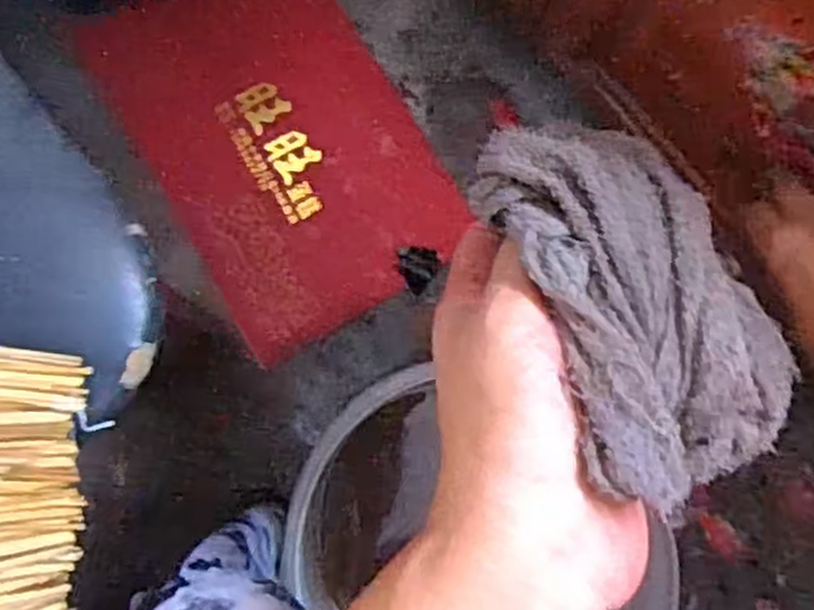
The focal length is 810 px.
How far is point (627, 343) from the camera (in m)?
0.229
